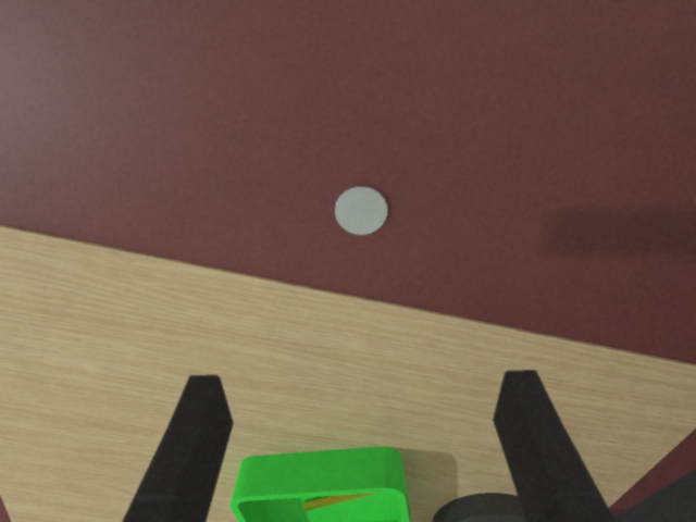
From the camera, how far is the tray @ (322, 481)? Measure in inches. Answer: Around 11 in.
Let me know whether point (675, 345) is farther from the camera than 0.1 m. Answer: Yes.
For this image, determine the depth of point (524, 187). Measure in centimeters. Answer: Around 19 cm.
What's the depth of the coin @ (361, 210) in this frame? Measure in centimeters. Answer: Around 20 cm.
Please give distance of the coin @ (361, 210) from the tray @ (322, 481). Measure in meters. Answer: Around 0.20 m.
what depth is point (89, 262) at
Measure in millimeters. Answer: Around 222 mm.
